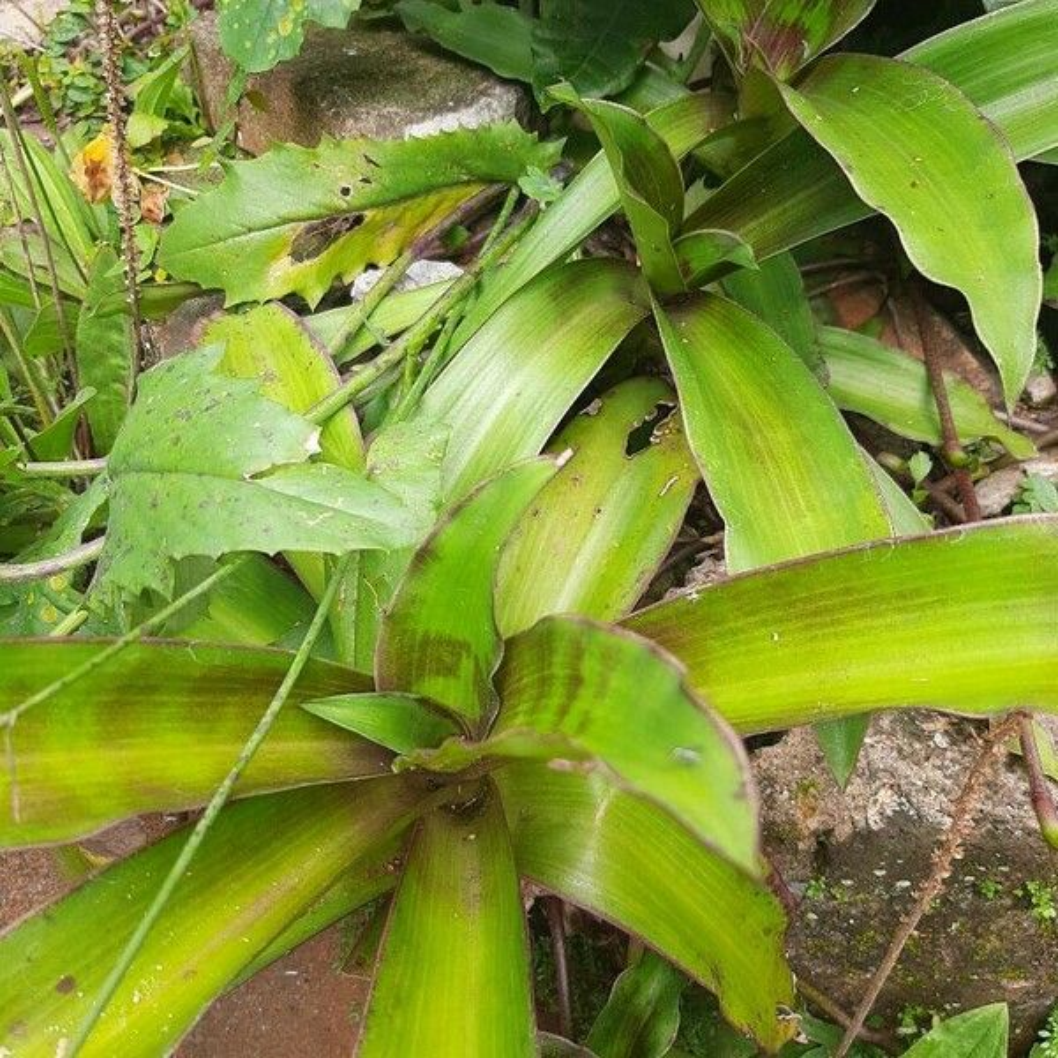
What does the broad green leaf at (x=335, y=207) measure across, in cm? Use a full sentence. The real width of the broad green leaf at (x=335, y=207) is roughly 7.8 cm.
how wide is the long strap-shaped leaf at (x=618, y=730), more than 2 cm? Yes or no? Yes.
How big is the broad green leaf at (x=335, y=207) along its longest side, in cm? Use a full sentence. At its longest, the broad green leaf at (x=335, y=207) measures roughly 25.0 cm.
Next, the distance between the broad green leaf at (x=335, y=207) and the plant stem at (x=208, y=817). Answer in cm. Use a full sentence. The vector from the broad green leaf at (x=335, y=207) to the plant stem at (x=208, y=817) has a length of 45.3 cm.
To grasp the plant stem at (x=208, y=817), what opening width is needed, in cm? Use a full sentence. In reality, the plant stem at (x=208, y=817) is 0.5 cm wide.
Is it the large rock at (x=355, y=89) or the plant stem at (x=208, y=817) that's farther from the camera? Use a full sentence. When the large rock at (x=355, y=89) and the plant stem at (x=208, y=817) are compared by camera distance, the farther is the large rock.
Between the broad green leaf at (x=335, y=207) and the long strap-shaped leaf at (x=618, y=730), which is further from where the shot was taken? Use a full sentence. Of the long strap-shaped leaf at (x=618, y=730) and the broad green leaf at (x=335, y=207), the more remote from the camera is the broad green leaf.
